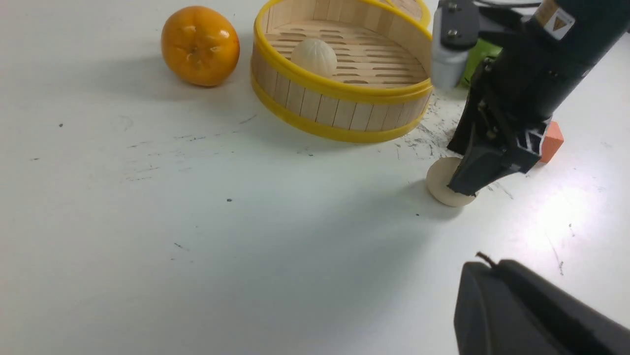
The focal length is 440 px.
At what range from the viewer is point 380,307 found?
1.137ft

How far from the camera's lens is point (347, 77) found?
0.521 m

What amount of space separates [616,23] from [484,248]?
0.211 m

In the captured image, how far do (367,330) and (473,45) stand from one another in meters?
0.215

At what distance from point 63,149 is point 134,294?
16.8 centimetres

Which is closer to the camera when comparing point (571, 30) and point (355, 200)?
point (571, 30)

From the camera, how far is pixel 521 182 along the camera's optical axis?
489 mm

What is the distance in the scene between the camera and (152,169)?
1.320ft

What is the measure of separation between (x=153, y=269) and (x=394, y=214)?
217 millimetres

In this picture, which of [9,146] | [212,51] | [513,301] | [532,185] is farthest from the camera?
[532,185]

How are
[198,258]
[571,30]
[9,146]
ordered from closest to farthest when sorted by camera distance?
[571,30], [198,258], [9,146]

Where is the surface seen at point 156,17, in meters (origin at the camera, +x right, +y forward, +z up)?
(-0.211, 0.586, 0.217)

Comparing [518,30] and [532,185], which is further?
[532,185]

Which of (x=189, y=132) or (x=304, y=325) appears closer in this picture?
(x=304, y=325)

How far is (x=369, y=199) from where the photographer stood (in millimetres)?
427

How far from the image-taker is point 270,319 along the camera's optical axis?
323 mm

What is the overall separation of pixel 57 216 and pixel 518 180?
17.63 inches

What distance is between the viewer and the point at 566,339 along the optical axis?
8.5cm

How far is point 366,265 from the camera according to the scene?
0.373 meters

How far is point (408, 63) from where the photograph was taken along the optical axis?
570 millimetres

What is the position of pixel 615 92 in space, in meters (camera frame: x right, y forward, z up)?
(0.456, 0.683, 0.138)

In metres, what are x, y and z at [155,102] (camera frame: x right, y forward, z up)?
(-0.169, 0.467, 0.084)

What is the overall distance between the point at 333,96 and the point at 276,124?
0.075 meters
